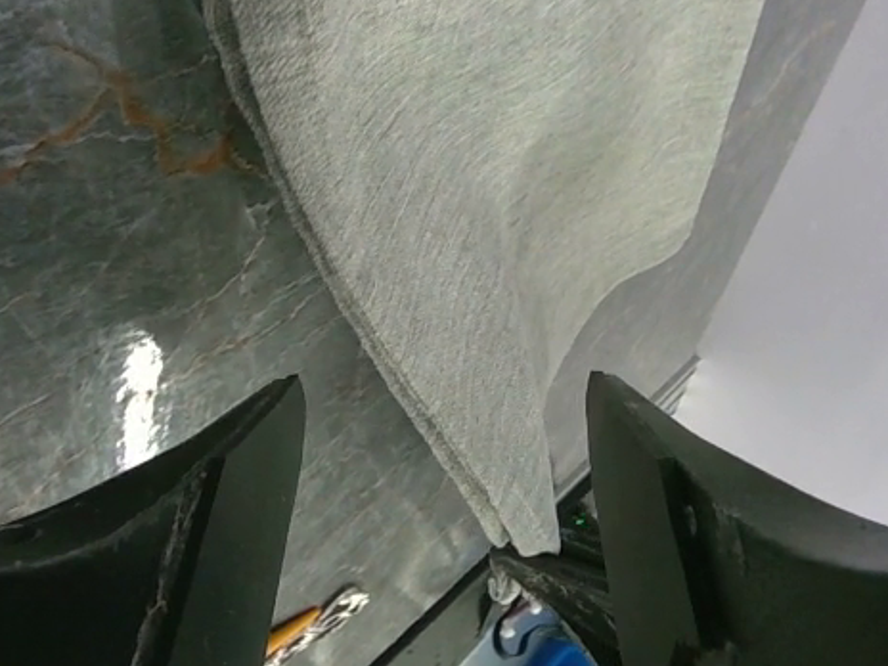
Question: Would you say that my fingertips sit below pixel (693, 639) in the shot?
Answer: no

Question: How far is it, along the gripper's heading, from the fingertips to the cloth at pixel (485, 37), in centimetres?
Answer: 8.3 cm

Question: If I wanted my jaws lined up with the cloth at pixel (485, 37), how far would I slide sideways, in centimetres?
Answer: 1.0 cm to the right

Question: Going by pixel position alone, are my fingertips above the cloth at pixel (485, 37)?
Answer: no

